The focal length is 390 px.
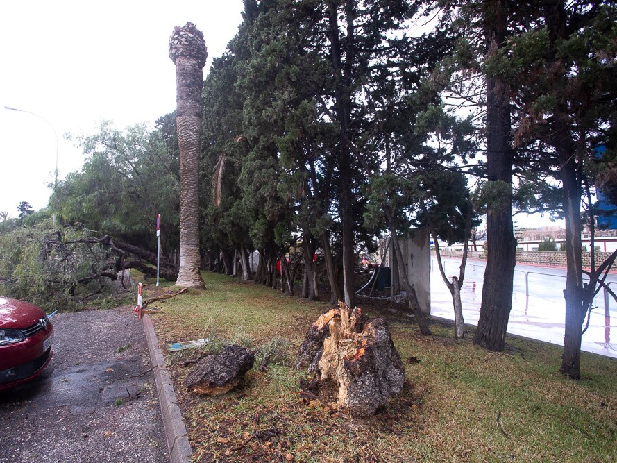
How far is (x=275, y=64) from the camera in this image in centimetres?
852

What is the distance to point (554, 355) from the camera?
643cm

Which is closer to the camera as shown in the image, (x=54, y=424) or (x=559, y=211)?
(x=54, y=424)

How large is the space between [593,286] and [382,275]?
9.43 m

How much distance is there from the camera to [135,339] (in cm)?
702

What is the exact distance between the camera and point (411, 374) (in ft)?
15.5

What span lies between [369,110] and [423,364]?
6.10 meters

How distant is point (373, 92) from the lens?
911cm

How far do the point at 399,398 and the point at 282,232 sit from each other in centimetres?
792

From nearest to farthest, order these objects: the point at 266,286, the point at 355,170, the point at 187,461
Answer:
the point at 187,461 → the point at 355,170 → the point at 266,286

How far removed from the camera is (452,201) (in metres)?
9.03

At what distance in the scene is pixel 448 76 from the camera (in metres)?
5.28

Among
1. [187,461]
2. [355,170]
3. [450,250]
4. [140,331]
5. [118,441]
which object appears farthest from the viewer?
[450,250]

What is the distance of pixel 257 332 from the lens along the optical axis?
6728 millimetres

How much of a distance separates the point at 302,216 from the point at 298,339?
13.6 ft

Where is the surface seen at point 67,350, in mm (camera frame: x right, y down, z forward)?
(-3975, 1957, 6331)

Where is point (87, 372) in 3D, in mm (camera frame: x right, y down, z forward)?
(-3031, 1933, 5276)

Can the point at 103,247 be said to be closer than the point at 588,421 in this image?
No

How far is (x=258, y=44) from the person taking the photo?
9.81 m

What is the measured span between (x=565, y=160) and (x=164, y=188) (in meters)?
15.9

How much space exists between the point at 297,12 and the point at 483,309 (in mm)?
7201

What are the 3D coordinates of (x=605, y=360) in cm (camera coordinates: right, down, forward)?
(481, 209, 652)

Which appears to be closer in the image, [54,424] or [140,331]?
[54,424]
